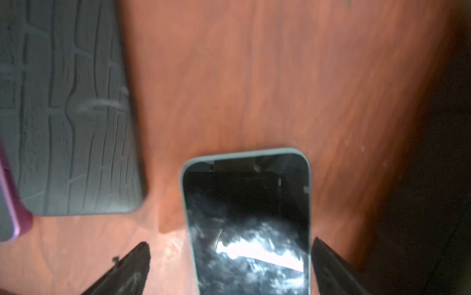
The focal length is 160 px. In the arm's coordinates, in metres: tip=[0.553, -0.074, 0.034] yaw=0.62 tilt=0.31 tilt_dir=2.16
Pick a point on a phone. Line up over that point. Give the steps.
Phone: pixel (246, 194)
Where the gripper would land: (232, 236)
Error right in the image ≈ 0.009 m
Error up in the image ≈ 0.026 m
Image right, in the arm's axes = (cos(yaw), sin(yaw)) = (cos(0.62), sin(0.62)) = (0.814, 0.581)
Image up, in the arm's axes = (-sin(yaw), cos(yaw)) = (-0.581, 0.814)
Move = error right * image right + error up * image up = 0.009 * (0.814, 0.581) + 0.026 * (-0.581, 0.814) = (-0.008, 0.026) m
Goal = tip + move = (0.553, -0.074) + (-0.008, 0.026) = (0.545, -0.048) m
Distance to move = sqrt((-0.008)^2 + 0.026^2) = 0.027 m
Lined up before the move (within 0.02 m)? 0.027 >= 0.02, so no
